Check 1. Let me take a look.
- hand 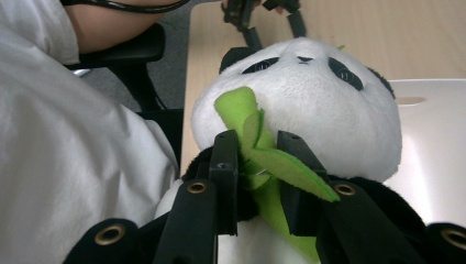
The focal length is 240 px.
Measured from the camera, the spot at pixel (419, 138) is 38.3 cm away.
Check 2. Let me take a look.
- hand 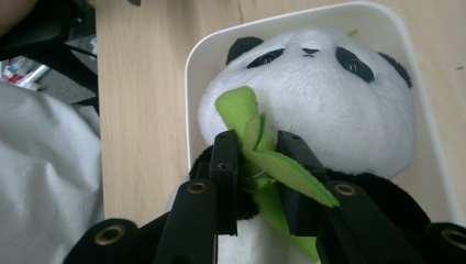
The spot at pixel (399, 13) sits 32.1 cm from the camera.
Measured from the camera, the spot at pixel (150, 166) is 37.1 cm away.
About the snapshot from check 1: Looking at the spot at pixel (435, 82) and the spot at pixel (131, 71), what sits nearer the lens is the spot at pixel (435, 82).
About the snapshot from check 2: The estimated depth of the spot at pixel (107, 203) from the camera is 37.8 cm.
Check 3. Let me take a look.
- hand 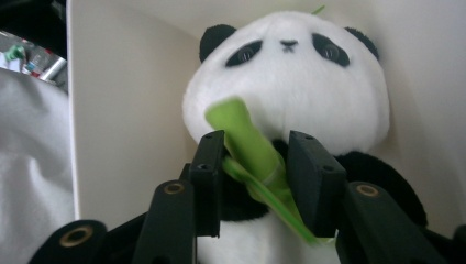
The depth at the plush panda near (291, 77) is 12.8 cm.
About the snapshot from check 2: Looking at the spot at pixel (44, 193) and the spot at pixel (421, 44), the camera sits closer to the spot at pixel (421, 44).
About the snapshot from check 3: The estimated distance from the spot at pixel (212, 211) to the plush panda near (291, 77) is 8.4 cm.
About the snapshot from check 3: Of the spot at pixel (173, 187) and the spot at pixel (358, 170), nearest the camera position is the spot at pixel (173, 187).
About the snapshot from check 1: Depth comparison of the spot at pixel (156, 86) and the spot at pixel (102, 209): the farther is the spot at pixel (156, 86).
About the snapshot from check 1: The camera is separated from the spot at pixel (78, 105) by 41.5 cm.
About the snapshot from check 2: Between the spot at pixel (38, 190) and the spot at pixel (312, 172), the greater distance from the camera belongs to the spot at pixel (38, 190).
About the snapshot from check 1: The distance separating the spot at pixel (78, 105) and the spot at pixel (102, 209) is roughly 18.7 cm.
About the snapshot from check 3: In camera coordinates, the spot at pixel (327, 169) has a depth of 7.5 cm.
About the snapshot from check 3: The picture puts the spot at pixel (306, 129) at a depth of 12.4 cm.
